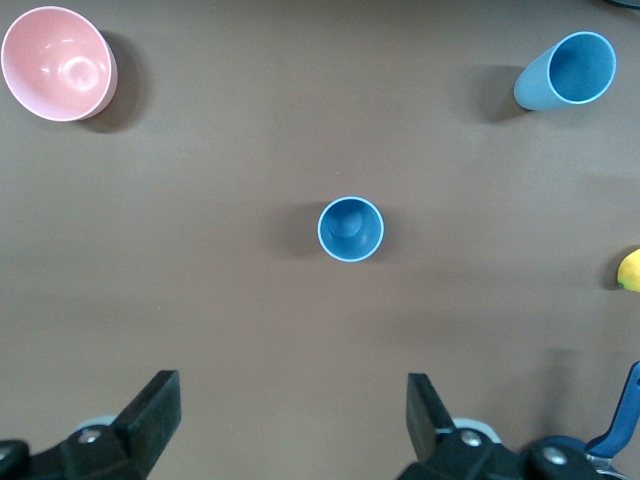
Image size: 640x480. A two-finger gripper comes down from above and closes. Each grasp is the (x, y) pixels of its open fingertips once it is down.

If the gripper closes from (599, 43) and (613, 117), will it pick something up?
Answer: No

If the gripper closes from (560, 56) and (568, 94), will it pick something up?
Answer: No

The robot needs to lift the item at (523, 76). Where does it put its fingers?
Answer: [[557, 37], [578, 109]]

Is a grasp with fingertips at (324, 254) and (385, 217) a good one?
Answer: Yes

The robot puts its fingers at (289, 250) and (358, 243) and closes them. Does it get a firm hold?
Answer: No

